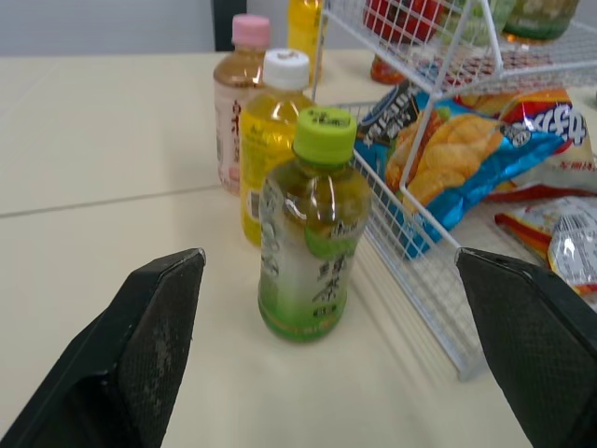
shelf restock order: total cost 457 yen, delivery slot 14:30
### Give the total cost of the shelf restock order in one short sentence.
The total cost is 457 yen.

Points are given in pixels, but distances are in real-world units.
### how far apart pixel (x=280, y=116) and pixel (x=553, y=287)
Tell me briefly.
About 19.2 centimetres.

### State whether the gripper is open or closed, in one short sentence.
The gripper is open.

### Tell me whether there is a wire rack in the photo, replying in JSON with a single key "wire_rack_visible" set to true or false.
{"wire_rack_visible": true}

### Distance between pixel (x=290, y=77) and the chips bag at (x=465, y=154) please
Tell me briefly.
Roughly 14.6 centimetres.

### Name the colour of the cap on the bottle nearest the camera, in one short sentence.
The cap is green.

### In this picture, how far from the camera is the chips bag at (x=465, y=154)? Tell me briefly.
It's about 27.7 centimetres away.

